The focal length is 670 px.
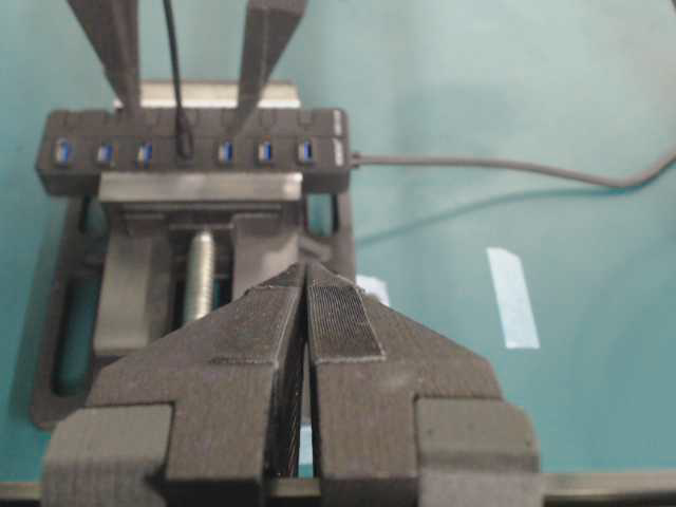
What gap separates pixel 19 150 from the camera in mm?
404

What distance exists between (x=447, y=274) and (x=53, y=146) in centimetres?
21.7

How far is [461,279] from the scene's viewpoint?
0.370 meters

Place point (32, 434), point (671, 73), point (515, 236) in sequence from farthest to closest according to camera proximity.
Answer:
point (671, 73) > point (515, 236) > point (32, 434)

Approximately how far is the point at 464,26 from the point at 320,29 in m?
0.103

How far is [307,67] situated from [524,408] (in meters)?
0.259

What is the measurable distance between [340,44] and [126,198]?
213 millimetres

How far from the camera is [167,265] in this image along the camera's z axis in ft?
1.096

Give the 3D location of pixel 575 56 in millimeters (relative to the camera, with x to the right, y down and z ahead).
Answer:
(174, -135, 469)

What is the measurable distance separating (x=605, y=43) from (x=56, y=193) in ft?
1.252

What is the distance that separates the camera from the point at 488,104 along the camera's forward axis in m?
0.440

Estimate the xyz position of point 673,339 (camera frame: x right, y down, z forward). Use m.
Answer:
(0.185, 0.048, 0.355)

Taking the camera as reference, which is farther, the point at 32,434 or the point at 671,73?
the point at 671,73

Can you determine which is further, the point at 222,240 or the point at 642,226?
the point at 642,226

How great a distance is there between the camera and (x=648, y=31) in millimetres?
487

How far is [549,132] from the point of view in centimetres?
43.0

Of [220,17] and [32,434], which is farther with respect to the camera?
[220,17]

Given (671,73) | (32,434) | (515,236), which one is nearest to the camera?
(32,434)

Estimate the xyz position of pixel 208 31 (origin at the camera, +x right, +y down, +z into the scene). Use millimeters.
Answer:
(-82, -152, 467)

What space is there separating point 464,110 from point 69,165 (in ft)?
0.806

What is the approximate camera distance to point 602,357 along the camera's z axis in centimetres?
34.9

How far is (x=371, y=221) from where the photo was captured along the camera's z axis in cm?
38.8

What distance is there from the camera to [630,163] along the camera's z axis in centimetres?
41.9
